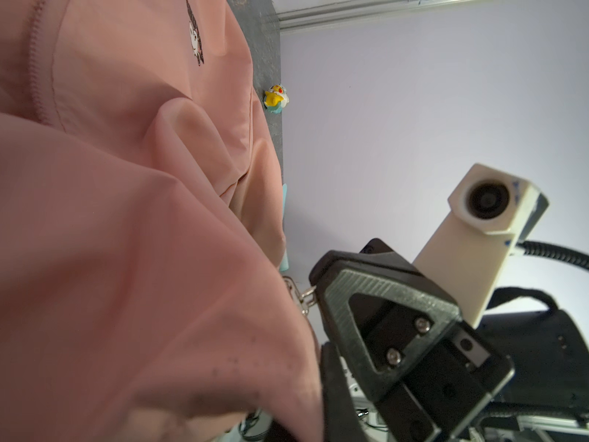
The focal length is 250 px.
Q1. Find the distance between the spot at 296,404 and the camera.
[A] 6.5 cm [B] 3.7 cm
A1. [A] 6.5 cm

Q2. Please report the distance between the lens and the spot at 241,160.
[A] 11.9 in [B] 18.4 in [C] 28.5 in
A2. [A] 11.9 in

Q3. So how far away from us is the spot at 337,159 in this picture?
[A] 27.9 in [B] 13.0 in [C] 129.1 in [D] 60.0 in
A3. [A] 27.9 in

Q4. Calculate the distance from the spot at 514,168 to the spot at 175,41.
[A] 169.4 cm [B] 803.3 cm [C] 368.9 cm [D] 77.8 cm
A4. [D] 77.8 cm

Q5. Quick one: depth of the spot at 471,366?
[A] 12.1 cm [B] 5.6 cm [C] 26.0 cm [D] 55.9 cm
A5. [A] 12.1 cm

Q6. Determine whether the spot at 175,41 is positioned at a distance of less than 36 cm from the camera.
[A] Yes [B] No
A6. [A] Yes

